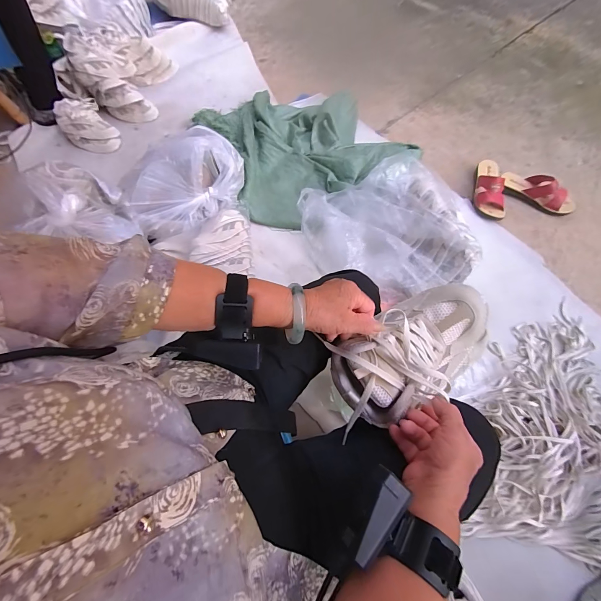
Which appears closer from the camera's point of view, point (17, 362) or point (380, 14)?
point (17, 362)

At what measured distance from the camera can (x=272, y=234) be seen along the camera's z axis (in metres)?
0.984

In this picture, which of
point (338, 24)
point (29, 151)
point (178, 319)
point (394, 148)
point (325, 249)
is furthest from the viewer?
point (338, 24)

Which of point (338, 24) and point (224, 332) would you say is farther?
point (338, 24)

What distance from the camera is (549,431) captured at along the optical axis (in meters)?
0.686

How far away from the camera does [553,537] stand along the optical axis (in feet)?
2.069

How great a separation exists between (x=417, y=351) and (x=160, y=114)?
1.392 m

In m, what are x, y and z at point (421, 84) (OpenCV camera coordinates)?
(0.503, -0.898, 1.259)

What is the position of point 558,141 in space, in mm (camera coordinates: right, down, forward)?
(942, -580, 1110)

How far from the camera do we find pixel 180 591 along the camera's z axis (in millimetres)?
159

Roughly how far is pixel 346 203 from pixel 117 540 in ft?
2.791

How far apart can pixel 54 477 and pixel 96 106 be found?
56.62 inches

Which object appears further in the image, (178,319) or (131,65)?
(131,65)

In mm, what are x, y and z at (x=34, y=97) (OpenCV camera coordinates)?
(-1133, -862, 1291)

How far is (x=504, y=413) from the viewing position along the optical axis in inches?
27.79

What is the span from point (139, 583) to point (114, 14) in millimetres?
1953

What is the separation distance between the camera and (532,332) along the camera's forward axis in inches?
32.15

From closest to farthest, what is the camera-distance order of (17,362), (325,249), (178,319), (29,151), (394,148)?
(17,362)
(178,319)
(325,249)
(394,148)
(29,151)

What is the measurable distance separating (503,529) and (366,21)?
6.794 ft

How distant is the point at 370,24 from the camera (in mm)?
1508

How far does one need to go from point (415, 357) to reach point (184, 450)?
0.272 m

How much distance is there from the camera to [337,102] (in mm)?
1128

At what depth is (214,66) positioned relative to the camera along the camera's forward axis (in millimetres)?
1290
